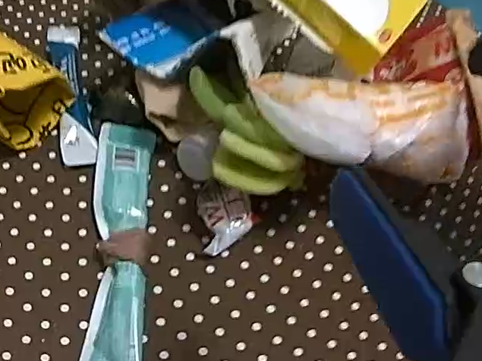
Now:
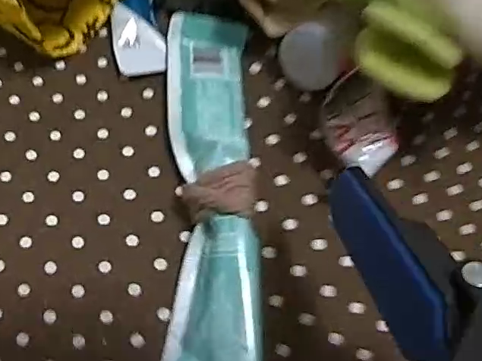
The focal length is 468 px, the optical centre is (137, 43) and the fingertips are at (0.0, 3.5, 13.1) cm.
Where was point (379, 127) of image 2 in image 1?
[240, 208]
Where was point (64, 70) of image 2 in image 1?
[25, 159]
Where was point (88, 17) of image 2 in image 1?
[43, 121]
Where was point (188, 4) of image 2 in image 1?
[115, 115]
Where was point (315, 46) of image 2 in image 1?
[198, 151]
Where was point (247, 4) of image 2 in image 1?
[152, 120]
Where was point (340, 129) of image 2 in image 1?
[212, 209]
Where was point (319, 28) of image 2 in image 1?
[202, 139]
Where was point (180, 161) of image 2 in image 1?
[99, 225]
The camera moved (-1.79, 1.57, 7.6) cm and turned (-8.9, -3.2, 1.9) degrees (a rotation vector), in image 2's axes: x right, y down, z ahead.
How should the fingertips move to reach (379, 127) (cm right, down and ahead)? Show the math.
Same point in image 1: (240, 208)
Lens distortion: too large to triangulate
Estimated depth ≈ 14.1 cm
Right of the camera ≈ 8.2 cm
Down from the camera ≈ 2.8 cm
Offset = (right, down, depth) - fingertips = (8.2, 2.8, 14.1) - (0.0, 3.5, 13.1) = (8.2, -0.7, 1.0) cm
Would closing now pinch that exact spot? no
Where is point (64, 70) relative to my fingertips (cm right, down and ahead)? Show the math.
Same point in image 1: (25, 159)
Lens distortion: too large to triangulate
Estimated depth ≈ 18.6 cm
Right of the camera = (x - centre x) × depth / focal length = (64 - 137) × 18.6 / 468 = -2.9 cm
Down from the camera = (y - centre y) × depth / focal length = (70 - 43) × 18.6 / 468 = 1.1 cm
Offset = (right, down, depth) - fingertips = (-2.9, 1.1, 18.6) - (0.0, 3.5, 13.1) = (-2.9, -2.4, 5.5) cm
Would closing now pinch that exact spot? no
